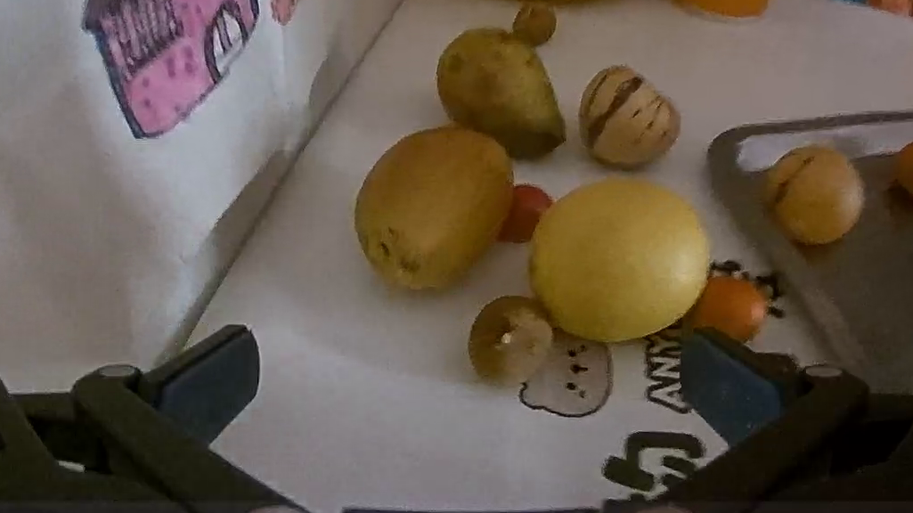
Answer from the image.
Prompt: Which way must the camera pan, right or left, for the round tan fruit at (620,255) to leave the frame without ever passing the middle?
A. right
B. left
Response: B. left

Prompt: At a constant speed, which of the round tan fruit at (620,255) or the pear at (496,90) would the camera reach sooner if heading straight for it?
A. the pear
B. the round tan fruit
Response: B. the round tan fruit

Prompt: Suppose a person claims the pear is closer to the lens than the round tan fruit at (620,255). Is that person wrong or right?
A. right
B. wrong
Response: B. wrong

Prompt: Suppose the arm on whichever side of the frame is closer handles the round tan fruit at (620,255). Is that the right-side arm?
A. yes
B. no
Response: A. yes

